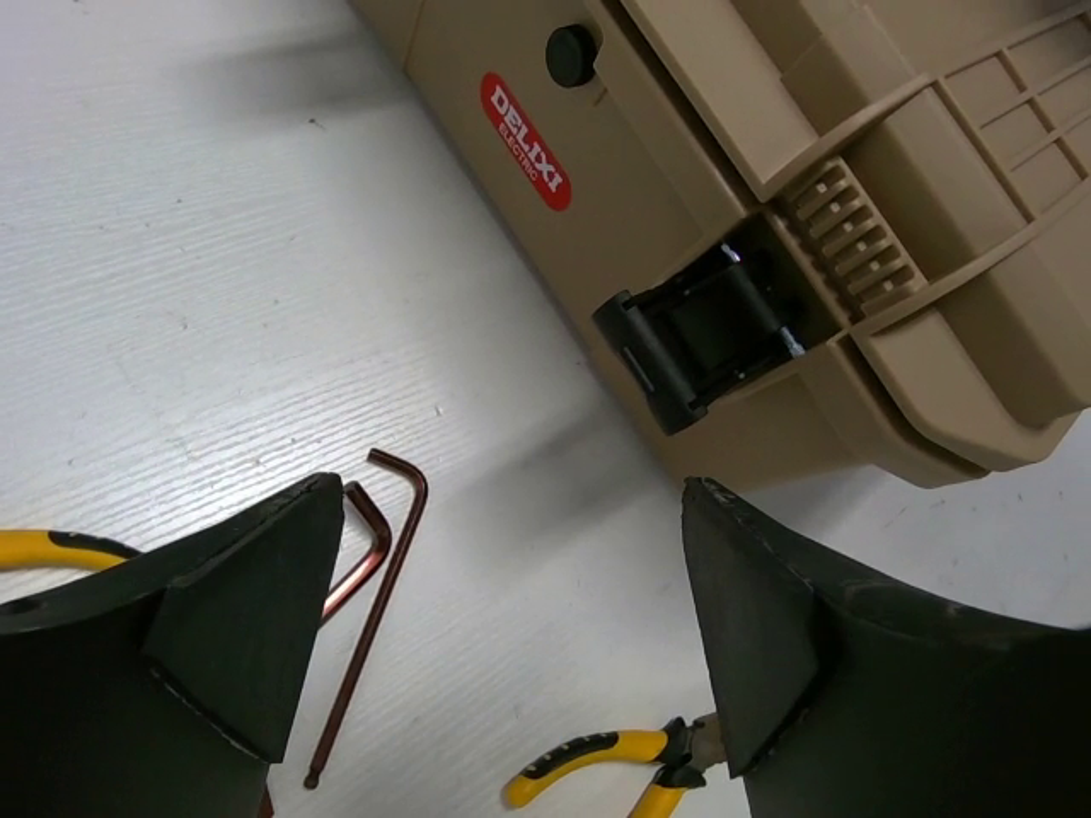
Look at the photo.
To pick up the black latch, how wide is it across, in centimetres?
5.4 centimeters.
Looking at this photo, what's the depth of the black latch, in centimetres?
22.7 centimeters.
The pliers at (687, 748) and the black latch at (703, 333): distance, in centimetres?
22.2 centimeters.
